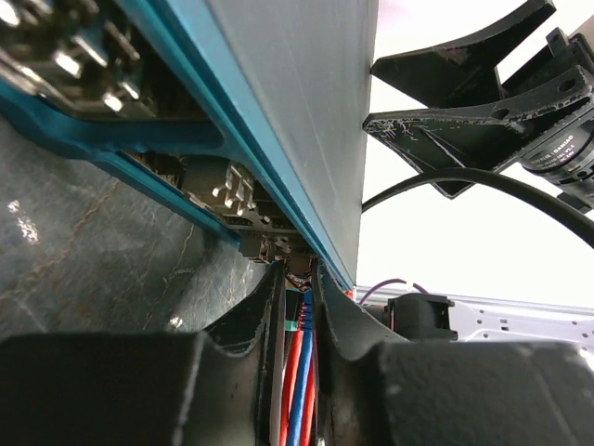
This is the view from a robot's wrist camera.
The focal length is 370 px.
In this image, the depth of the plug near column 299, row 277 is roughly 15 cm.
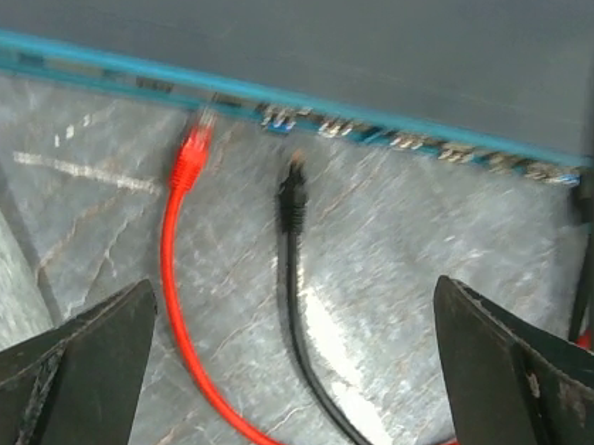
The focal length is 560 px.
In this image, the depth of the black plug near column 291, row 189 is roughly 28 cm.
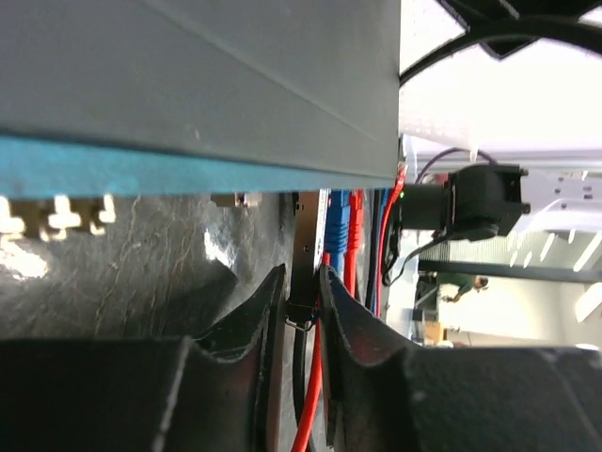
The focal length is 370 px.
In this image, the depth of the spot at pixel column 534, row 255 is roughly 353 cm.
